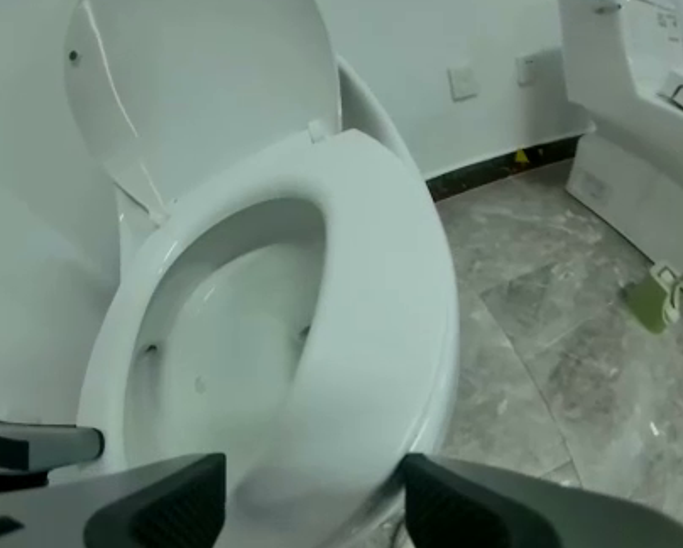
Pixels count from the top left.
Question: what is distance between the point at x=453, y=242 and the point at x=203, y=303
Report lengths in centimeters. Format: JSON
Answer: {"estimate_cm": 66.8}

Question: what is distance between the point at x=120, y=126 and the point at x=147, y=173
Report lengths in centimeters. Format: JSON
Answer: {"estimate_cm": 8.3}

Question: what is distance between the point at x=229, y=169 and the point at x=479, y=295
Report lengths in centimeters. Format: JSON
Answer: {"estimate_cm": 58.1}

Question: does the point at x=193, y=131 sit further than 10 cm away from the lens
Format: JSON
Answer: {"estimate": true}

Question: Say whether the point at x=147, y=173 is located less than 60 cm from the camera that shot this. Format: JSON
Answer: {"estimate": true}

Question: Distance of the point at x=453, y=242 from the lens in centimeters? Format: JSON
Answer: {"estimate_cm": 73.3}

